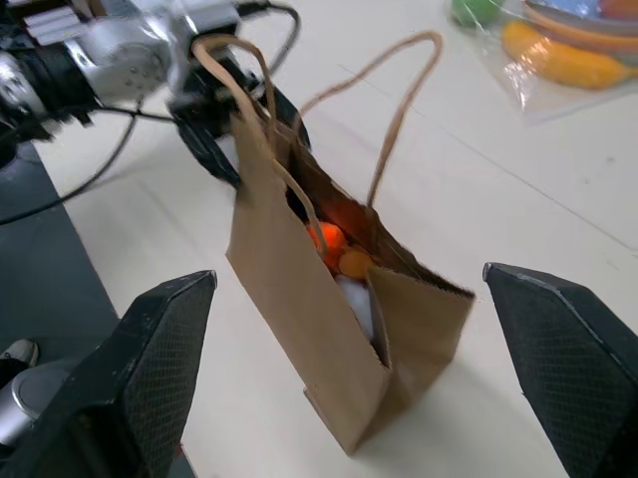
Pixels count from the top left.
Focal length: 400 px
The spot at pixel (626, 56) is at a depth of 46 centimeters.
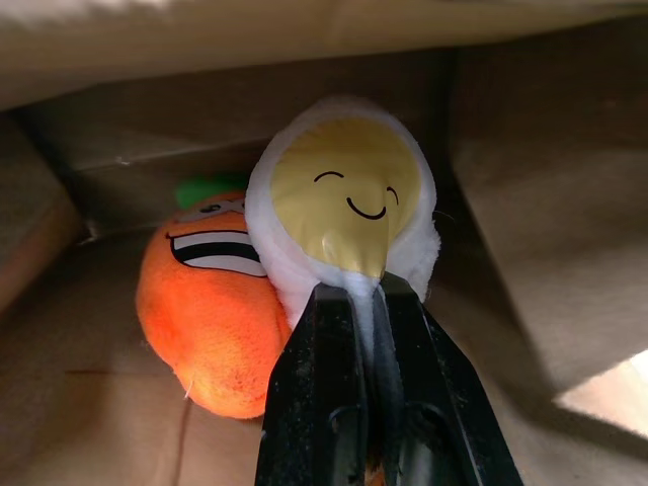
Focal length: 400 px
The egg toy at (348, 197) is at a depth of 10 centimeters.
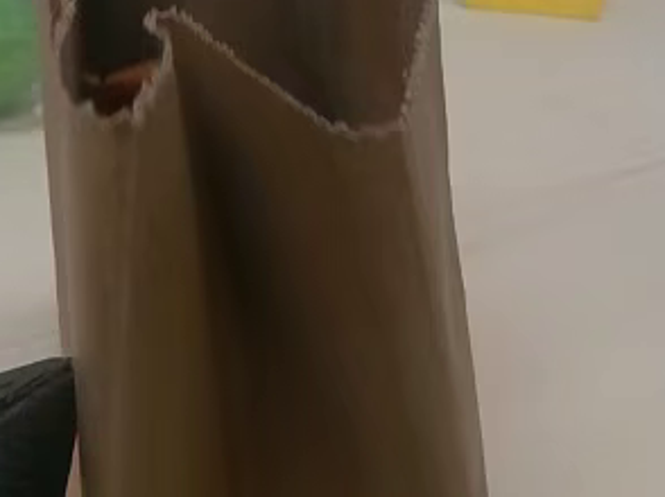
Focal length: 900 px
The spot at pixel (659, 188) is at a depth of 40 centimeters.
